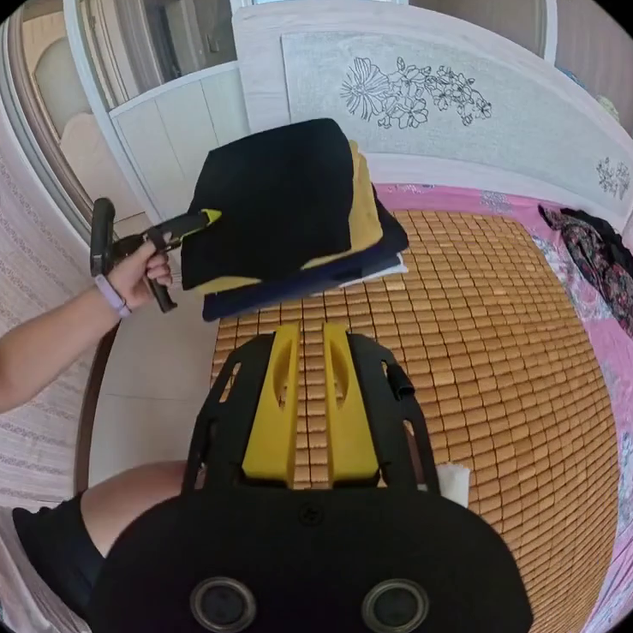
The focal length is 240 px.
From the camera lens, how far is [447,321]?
0.455 m

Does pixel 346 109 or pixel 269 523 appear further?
pixel 346 109

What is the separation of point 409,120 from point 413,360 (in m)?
0.665

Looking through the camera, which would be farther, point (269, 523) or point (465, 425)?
point (465, 425)

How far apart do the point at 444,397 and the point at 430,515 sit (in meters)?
0.400

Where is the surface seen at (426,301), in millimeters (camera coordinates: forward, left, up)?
(485, -235, 32)

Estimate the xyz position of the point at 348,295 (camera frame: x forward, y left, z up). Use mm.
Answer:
(502, -67, 45)

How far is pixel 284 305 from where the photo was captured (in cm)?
49.6

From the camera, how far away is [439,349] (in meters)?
0.423

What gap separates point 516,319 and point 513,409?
0.715ft

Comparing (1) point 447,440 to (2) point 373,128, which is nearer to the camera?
(1) point 447,440

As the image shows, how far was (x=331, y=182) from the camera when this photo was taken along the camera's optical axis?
352mm

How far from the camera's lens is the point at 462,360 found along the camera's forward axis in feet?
1.340

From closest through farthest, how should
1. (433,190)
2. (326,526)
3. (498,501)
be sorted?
(326,526), (498,501), (433,190)

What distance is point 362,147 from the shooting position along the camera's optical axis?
0.603 metres

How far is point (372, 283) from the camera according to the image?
1.678 feet

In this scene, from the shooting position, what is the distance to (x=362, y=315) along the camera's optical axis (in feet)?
1.552

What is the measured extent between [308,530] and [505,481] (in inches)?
18.50

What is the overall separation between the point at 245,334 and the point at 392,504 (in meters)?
0.453

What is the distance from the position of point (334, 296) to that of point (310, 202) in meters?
0.206

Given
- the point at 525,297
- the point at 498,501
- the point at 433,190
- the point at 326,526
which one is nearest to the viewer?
the point at 326,526

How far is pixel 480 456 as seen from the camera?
310 millimetres

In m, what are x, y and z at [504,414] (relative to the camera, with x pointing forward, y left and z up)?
(0.342, -0.350, -0.177)
